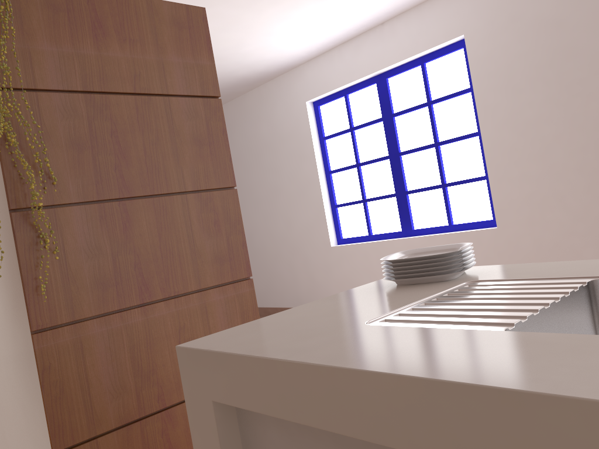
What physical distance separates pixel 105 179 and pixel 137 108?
0.32 meters

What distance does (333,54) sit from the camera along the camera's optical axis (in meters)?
4.72

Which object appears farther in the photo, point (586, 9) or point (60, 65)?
point (586, 9)

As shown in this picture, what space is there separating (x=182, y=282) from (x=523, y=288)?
4.44 feet

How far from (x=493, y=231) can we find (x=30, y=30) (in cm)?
319

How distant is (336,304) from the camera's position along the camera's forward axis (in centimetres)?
122

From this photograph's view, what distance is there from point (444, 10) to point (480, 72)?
56 centimetres

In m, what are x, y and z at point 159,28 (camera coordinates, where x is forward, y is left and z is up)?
(2.11, 0.57, 0.79)

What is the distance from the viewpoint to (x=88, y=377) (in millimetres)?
1772

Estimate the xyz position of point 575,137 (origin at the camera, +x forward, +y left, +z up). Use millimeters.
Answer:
(3320, -1769, 556)

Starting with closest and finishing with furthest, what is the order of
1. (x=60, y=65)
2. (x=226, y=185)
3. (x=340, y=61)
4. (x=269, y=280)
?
(x=60, y=65) < (x=226, y=185) < (x=340, y=61) < (x=269, y=280)

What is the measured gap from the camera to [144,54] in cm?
205

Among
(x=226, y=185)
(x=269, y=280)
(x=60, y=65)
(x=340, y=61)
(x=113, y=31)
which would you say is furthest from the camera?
(x=269, y=280)

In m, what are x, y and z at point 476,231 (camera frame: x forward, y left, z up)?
(3.91, -1.33, -0.05)

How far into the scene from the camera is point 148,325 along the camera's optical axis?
1934 mm

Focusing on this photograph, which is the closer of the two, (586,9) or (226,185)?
(226,185)

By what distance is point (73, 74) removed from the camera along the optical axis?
1.85 metres

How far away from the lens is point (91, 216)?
184 centimetres

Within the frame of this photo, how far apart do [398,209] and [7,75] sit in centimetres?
341

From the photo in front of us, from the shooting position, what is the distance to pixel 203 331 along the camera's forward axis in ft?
6.84

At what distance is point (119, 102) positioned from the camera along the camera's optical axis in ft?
6.42

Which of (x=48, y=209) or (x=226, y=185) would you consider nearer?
(x=48, y=209)

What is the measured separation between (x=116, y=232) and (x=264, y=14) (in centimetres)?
238
